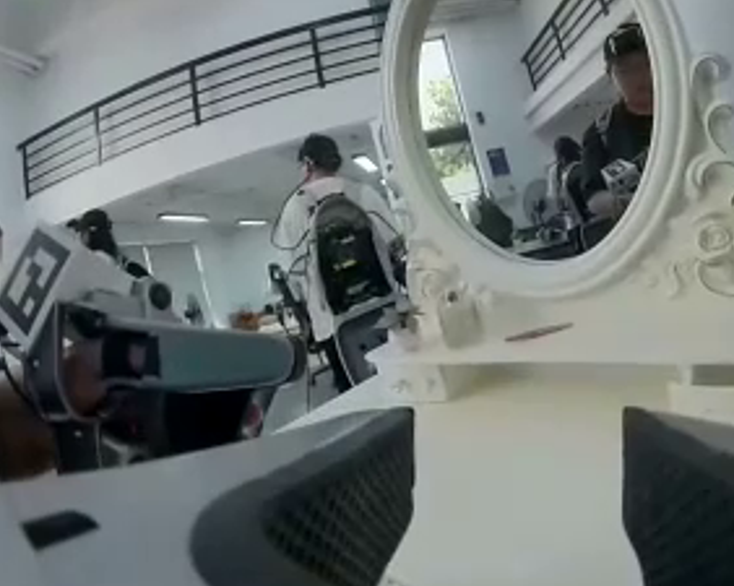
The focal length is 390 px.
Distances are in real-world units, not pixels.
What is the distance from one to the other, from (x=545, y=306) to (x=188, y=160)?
4414 mm

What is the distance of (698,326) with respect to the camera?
0.356 metres

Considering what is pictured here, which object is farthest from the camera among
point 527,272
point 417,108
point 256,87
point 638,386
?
point 256,87

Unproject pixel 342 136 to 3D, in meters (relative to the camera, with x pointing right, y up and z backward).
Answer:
(-0.305, 1.535, -3.857)

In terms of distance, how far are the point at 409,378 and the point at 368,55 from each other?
3799 mm

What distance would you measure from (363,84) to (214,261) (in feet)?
11.379

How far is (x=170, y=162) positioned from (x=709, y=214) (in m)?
4.784

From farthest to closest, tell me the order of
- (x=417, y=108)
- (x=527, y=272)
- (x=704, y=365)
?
1. (x=417, y=108)
2. (x=527, y=272)
3. (x=704, y=365)

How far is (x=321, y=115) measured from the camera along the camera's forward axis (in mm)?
3768

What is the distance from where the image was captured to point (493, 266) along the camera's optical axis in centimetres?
62.6

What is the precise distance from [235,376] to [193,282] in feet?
21.550

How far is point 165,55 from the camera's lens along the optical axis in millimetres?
3952

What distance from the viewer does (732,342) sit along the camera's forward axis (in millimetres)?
291

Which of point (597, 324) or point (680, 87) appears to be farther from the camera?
point (597, 324)

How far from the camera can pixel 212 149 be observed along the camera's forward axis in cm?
407.5

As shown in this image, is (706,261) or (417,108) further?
(417,108)

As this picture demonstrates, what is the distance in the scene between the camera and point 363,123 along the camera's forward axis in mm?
3694

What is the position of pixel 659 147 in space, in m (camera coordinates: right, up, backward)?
(0.342, 0.171, -0.356)

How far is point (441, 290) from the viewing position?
28.46 inches

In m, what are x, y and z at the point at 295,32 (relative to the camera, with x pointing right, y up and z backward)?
(-0.895, 2.574, -3.650)

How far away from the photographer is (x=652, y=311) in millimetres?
438

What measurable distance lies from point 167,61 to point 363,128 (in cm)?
238.7
